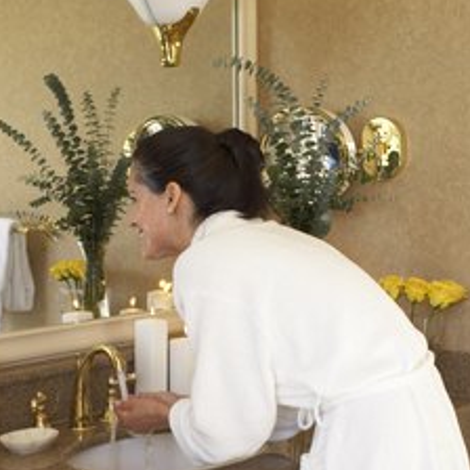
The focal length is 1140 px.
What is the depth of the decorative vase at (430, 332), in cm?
274.0
